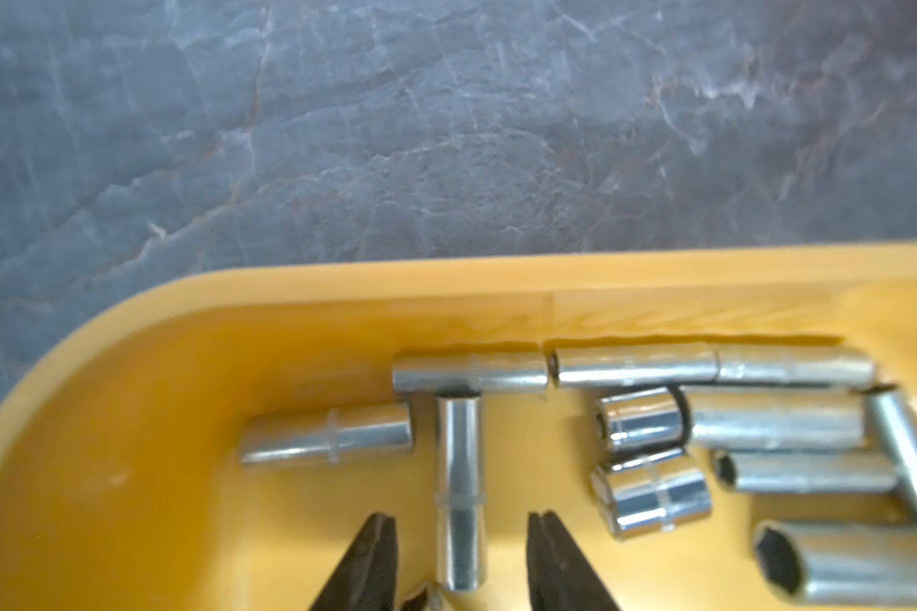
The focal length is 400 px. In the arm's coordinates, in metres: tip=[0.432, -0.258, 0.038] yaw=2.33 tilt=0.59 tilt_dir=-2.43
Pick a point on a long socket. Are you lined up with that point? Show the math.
Long socket: at (461, 541)
Going straight down, the gripper lands at: (458, 501)
Error right in the picture ≈ 0.000 m
Error up in the picture ≈ -0.010 m
Picture right, in the arm's axes = (cos(yaw), sin(yaw)) = (cos(2.33), sin(2.33)) = (-0.688, 0.725)
Picture up, in the arm's axes = (-sin(yaw), cos(yaw)) = (-0.725, -0.688)
Move = error right · picture right + error up · picture up = 0.000 · (-0.688, 0.725) + (-0.010) · (-0.725, -0.688) = (0.007, 0.007) m
Target = tip + move = (0.432, -0.258) + (0.007, 0.007) = (0.439, -0.251) m
Distance to move = √(0.007² + 0.007²) = 0.010 m
Lined up (within 0.02 m)? 0.010 < 0.02, so yes
